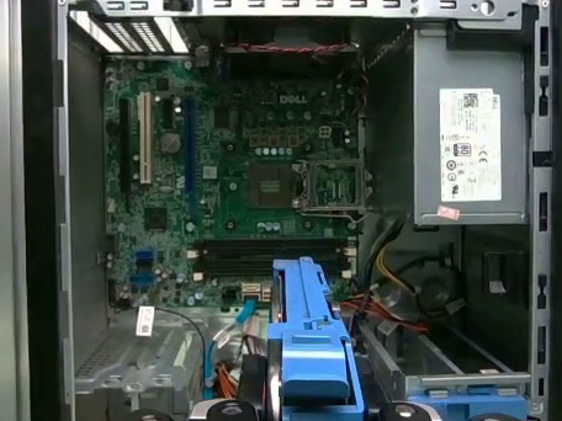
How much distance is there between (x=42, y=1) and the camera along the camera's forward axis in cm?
30.0

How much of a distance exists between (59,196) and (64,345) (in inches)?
3.88

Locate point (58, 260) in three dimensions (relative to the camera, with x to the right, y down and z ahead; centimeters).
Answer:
(-14.5, 3.2, 31.5)

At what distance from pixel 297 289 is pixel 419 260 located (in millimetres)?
314

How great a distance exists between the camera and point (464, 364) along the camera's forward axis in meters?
0.378

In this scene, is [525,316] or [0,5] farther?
[0,5]

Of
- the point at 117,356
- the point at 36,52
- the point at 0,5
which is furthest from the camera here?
the point at 0,5

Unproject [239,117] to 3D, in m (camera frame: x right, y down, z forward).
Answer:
(-0.040, -0.089, 0.464)

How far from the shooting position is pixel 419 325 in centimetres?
44.9

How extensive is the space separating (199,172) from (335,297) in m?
0.177

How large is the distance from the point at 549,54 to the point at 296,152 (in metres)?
0.226

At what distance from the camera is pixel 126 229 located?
46.7 centimetres

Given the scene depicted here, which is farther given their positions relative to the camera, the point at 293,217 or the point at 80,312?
the point at 293,217

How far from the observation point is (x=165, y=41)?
0.414 m

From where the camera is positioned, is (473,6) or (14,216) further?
(14,216)

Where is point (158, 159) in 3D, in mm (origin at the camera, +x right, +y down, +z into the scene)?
(-117, -49, 462)

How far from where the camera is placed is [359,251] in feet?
1.584

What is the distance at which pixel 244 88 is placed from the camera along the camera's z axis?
1.524 feet

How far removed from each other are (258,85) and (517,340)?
1.014 ft

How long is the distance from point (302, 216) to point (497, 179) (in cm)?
19.0

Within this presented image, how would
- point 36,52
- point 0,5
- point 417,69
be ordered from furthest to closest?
point 0,5
point 417,69
point 36,52

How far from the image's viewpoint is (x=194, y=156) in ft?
1.512

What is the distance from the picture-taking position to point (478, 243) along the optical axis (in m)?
0.459
